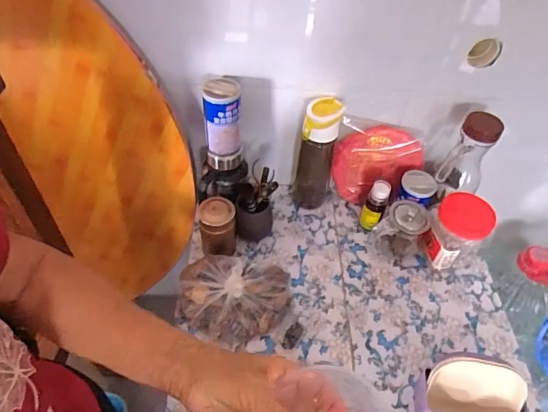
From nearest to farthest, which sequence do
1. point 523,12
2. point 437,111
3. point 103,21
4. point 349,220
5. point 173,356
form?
point 173,356, point 103,21, point 523,12, point 437,111, point 349,220

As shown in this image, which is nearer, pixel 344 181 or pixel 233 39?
pixel 233 39

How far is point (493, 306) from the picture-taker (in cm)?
80.4

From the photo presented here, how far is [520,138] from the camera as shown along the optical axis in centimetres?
89.2

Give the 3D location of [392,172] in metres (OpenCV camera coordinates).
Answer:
(0.245, -0.070, 0.880)

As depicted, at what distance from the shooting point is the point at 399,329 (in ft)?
2.496

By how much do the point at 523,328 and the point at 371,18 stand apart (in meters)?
0.832

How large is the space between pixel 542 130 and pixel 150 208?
0.832 meters

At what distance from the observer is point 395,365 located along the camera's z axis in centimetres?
72.1

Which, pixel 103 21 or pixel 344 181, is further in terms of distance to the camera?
pixel 344 181

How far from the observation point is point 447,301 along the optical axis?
31.77 inches

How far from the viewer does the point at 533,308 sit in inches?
42.79

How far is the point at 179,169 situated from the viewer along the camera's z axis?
0.847 meters

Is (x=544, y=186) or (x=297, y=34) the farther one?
(x=544, y=186)

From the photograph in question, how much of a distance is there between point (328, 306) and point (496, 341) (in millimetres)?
297

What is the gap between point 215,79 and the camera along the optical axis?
749 millimetres

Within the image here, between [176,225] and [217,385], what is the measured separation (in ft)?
2.154

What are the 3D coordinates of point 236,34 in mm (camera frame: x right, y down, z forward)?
(-65, -293, 723)

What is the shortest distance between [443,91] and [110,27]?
59.3 centimetres

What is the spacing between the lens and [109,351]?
366 mm

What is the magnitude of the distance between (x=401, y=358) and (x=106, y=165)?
2.101 ft

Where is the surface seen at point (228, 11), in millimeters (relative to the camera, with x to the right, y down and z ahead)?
(-76, -321, 695)

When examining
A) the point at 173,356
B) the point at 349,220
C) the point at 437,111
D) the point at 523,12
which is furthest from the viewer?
the point at 349,220
